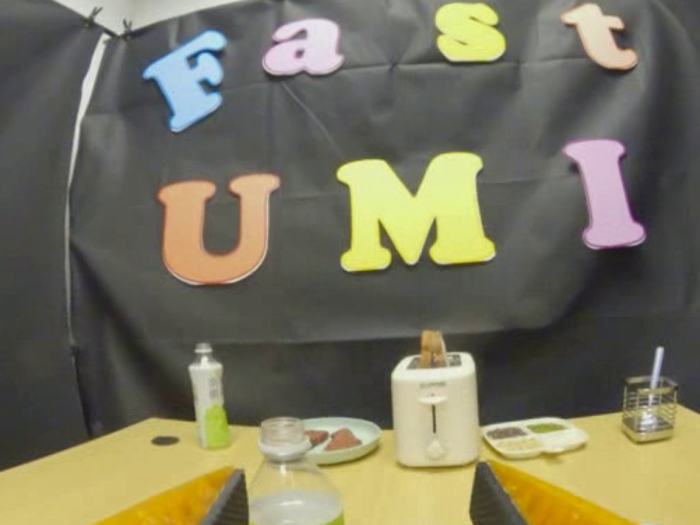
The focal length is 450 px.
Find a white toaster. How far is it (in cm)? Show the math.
Location: (435, 390)
Edges: (392, 412), (477, 407)
Size in pixels = √((477 - 392)² + (412 - 407)²) = 85 px
Physical size ≈ 12.1 cm
Depth = focal length · physical size / size in pixels = 450 · 12.1 / 85 = 64.1 cm
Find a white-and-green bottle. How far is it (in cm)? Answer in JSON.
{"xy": [298, 508], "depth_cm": 21.4}
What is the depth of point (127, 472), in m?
0.555
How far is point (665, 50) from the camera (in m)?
0.870
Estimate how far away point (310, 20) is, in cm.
101.2
